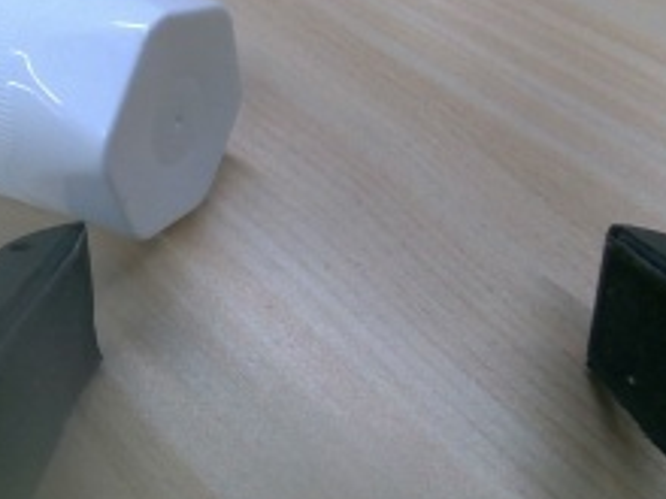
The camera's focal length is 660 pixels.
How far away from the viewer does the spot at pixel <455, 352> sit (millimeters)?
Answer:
108 mm
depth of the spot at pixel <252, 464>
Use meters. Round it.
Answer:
0.10 m
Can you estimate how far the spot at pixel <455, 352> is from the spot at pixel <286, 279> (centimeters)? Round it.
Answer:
3 cm
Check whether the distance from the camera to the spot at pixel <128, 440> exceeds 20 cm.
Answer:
no
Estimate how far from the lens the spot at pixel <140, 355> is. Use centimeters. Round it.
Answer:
10 cm
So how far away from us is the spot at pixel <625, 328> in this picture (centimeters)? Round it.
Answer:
9 cm
